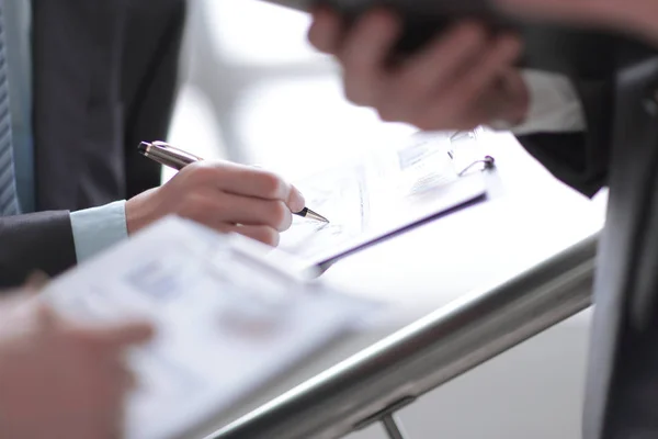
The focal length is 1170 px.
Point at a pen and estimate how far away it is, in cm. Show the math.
Location: (186, 159)
Opposite edges: (140, 144), (327, 221)
Size in the image = √((327 − 140)² + (221 − 144)²) = 202 px
Actual size ≈ 14.4 cm
Depth = focal length × actual size / size in the image = 1170 × 14.4 / 202 = 83.4 cm
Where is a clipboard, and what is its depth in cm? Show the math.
Location: (386, 194)
Opposite edges: (279, 245), (478, 150)
Size in the image = √((478 − 279)² + (245 − 150)²) = 221 px
Actual size ≈ 14.5 cm
Depth = focal length × actual size / size in the image = 1170 × 14.5 / 221 = 76.8 cm
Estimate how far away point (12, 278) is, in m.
0.81
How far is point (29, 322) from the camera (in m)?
0.54
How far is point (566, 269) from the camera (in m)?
0.65
